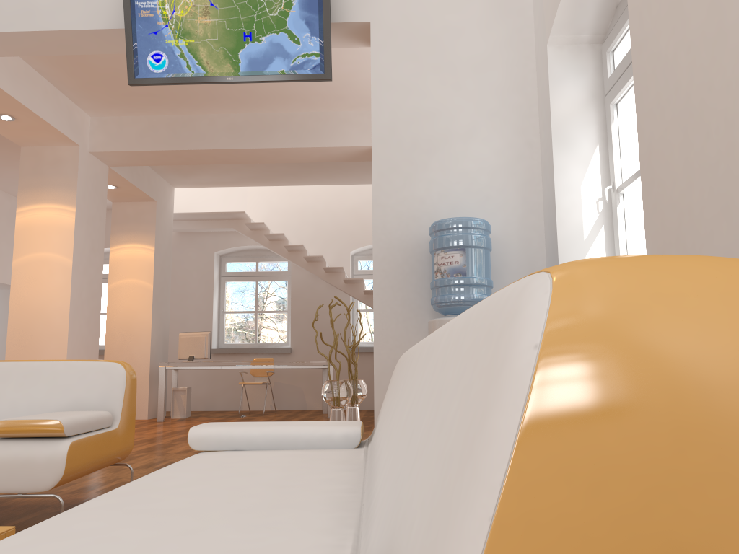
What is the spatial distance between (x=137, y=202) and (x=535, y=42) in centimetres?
638

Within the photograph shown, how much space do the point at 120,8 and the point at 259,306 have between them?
862 centimetres

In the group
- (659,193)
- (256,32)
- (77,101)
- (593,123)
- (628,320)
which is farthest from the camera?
(77,101)

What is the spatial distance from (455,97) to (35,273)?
474 cm

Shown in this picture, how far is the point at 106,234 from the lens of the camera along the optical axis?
10912mm

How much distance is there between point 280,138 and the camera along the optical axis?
690 cm

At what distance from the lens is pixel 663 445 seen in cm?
29

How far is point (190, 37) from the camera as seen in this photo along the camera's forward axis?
431cm

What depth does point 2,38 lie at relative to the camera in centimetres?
460

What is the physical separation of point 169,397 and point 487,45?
8.14 meters

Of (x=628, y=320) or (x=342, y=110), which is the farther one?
(x=342, y=110)

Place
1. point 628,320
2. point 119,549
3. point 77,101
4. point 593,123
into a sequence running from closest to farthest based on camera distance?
point 628,320 < point 119,549 < point 593,123 < point 77,101

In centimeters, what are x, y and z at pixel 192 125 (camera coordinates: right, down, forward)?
(-193, -165, 696)

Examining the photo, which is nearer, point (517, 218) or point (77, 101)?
point (517, 218)

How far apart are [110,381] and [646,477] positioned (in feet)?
10.0

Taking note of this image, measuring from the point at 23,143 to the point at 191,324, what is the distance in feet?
14.9

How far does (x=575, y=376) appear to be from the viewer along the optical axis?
30 cm

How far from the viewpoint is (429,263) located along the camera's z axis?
4161 mm

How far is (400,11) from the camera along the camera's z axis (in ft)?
14.5

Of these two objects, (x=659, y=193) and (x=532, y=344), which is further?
(x=659, y=193)

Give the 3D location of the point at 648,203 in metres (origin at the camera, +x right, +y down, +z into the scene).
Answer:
(1.08, -0.28, 2.48)

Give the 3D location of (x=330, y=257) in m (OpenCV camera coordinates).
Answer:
(-0.66, -0.33, 10.71)

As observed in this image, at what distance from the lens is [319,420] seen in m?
8.13
